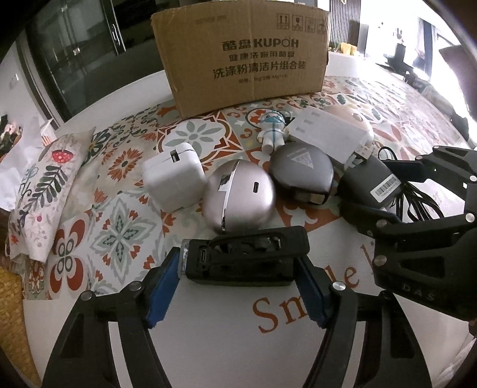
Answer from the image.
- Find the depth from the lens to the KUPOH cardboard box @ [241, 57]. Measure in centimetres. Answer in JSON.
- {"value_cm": 16.7}
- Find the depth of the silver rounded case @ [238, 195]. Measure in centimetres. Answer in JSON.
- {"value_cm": 11.8}
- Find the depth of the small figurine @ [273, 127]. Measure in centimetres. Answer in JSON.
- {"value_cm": 16.7}
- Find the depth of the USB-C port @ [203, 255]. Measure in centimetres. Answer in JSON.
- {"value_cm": 10.1}
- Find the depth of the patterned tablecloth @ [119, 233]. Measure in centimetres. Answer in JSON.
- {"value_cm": 14.3}
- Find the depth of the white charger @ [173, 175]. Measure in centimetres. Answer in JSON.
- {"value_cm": 11.8}
